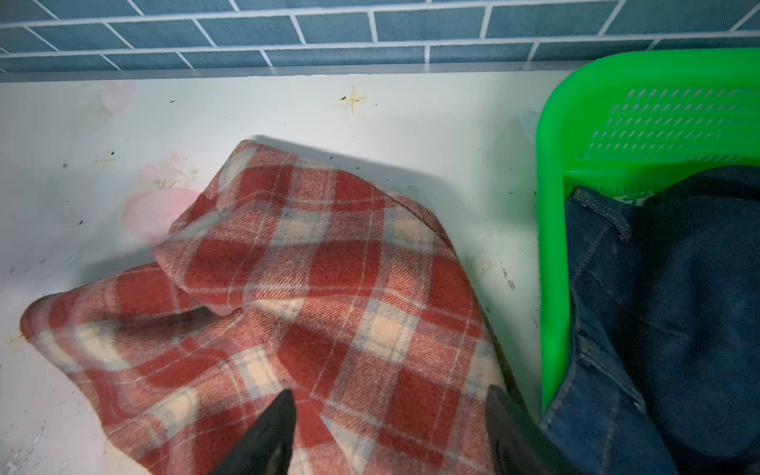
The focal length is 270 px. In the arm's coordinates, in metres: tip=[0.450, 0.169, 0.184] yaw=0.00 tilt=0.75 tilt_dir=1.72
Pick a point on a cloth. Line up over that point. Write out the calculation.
Cloth: pixel (304, 287)
Where the gripper would land: (402, 359)
Offset right in the picture ≈ -0.073 m
Offset up in the picture ≈ 0.049 m
Picture right, in the arm's axes = (cos(yaw), sin(yaw)) = (cos(0.00), sin(0.00)) = (1.000, 0.000)
Picture up, in the arm's axes = (-sin(yaw), cos(yaw)) = (0.000, 1.000)
Move = offset right · picture right + offset up · picture up = -0.073 · (1.000, 0.000) + 0.049 · (0.000, 1.000) = (-0.073, 0.049) m
Goal = tip + move = (0.450, 0.169) + (-0.073, 0.049) = (0.377, 0.218) m
Length of the move = √((-0.073)² + 0.049²) = 0.088 m
Lined up before moving (within 0.02 m)? 0.088 ≥ 0.02, so no
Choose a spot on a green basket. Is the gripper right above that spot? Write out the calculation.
Green basket: pixel (650, 117)
Where the gripper would land: (402, 359)
Offset right in the picture ≈ 0.202 m
Offset up in the picture ≈ 0.173 m
Picture right, in the arm's axes = (cos(yaw), sin(yaw)) = (cos(0.00), sin(0.00)) = (1.000, 0.000)
Picture up, in the arm's axes = (-sin(yaw), cos(yaw)) = (0.000, 1.000)
Move = offset right · picture right + offset up · picture up = 0.202 · (1.000, 0.000) + 0.173 · (0.000, 1.000) = (0.202, 0.173) m
Goal = tip + move = (0.450, 0.169) + (0.202, 0.173) = (0.652, 0.342) m
Length of the move = √(0.202² + 0.173²) = 0.266 m
Lined up (within 0.02 m)? 0.266 ≥ 0.02, so no
